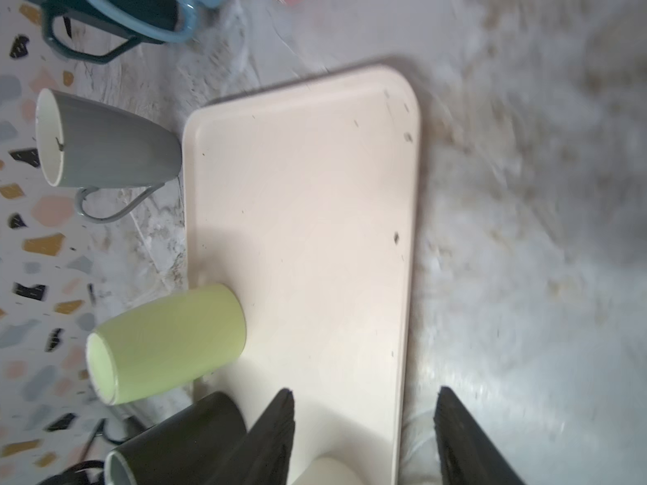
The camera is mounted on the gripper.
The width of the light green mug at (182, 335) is 0.073 m.
